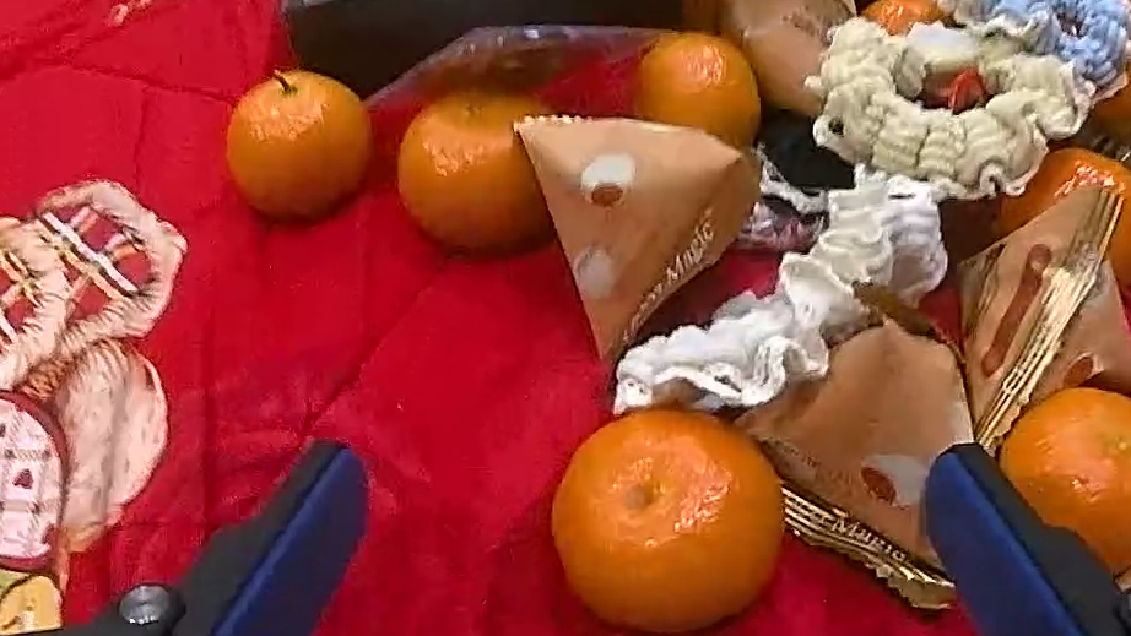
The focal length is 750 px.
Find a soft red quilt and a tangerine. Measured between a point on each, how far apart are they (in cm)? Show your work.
Soft red quilt: at (19, 352), depth ≈ 15.2 cm
Tangerine: at (469, 186), depth ≈ 16.8 cm
Difference in the image plane ≈ 13.9 cm
Depth difference = 16.8 − 15.2 = 1.6 cm
Distance = √(difference in the image plane² + depth difference²) = √(13.9² + 1.6²) = 14.0 cm
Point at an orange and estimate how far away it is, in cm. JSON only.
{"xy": [666, 518], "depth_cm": 11.0}
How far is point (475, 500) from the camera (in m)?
0.137
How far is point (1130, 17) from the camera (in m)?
0.184
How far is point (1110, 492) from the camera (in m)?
0.111
